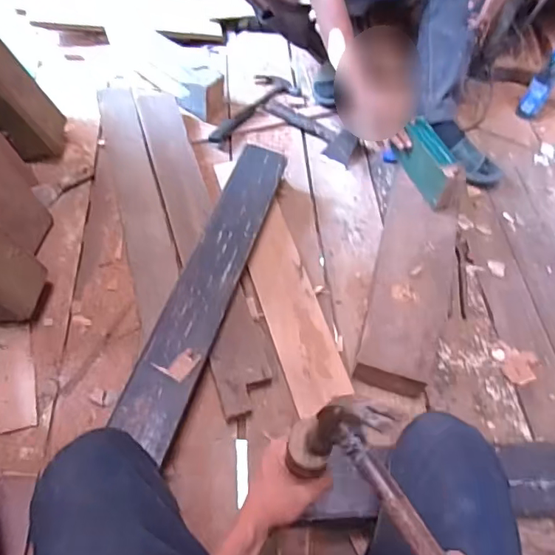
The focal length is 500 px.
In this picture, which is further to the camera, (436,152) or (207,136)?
(207,136)

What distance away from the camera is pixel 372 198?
3.820 ft

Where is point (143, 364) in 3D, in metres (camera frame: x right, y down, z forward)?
(-0.214, 0.139, 0.805)

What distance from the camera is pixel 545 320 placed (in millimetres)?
1013

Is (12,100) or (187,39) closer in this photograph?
(12,100)

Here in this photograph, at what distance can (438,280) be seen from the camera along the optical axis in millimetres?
978

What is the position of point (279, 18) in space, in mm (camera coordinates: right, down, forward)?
(4, -600, 1167)

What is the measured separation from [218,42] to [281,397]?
1.057 meters

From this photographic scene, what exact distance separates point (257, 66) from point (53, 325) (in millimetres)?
895

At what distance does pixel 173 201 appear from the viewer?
1.041 meters

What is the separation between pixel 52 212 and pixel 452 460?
894 millimetres

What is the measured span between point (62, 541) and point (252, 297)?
21.50 inches

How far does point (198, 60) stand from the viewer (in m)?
1.390

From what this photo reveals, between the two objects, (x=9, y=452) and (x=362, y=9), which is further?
(x=362, y=9)

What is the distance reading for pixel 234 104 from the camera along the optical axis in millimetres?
1303

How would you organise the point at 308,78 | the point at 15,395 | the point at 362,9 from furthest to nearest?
the point at 362,9, the point at 308,78, the point at 15,395

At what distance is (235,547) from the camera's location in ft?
1.597

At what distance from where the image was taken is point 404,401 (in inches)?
35.79

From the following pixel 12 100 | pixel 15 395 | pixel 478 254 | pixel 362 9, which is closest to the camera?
pixel 15 395

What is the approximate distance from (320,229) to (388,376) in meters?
0.390

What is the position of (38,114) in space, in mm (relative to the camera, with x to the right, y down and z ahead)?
(-505, -344, 1064)

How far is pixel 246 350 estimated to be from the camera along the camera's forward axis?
901 mm

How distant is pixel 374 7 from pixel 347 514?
140.4cm
